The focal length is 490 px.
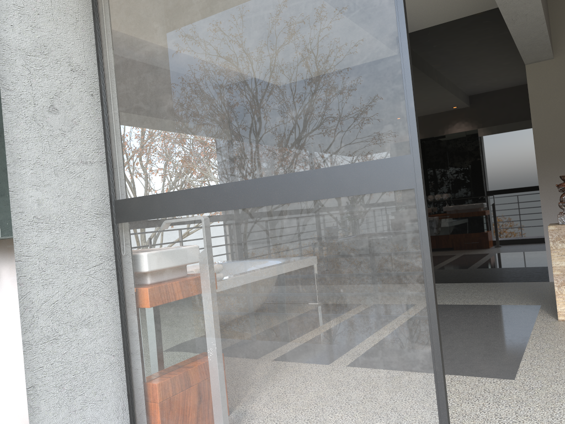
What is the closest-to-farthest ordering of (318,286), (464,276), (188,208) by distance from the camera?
1. (318,286)
2. (188,208)
3. (464,276)

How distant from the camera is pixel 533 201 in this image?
5215mm

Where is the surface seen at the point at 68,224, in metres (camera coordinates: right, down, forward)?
(-0.80, 0.07, 1.82)

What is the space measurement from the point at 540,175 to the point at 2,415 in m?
5.15

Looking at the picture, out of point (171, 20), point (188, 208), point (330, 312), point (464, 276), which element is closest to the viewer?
point (330, 312)

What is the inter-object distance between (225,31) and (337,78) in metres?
0.99

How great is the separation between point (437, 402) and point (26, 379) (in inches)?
51.6

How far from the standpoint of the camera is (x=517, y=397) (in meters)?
2.30

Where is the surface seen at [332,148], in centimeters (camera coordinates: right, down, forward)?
(26, -30, 253)

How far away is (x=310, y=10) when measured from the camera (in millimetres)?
3906

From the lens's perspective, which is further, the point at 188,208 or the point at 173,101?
the point at 173,101

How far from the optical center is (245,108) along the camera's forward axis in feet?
11.4

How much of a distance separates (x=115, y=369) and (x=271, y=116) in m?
1.78

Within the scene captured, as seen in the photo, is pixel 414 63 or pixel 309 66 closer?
pixel 309 66

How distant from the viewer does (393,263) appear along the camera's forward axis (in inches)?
71.1

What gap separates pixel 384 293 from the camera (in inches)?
61.8

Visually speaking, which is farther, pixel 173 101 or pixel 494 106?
pixel 494 106

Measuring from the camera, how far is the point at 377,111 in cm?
332

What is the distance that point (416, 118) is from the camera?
133 cm

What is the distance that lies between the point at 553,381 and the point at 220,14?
11.2 feet

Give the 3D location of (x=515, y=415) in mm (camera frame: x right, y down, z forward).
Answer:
(1005, 897, 2108)

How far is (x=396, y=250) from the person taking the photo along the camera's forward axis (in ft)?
6.18

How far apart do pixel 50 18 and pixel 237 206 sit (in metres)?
1.03
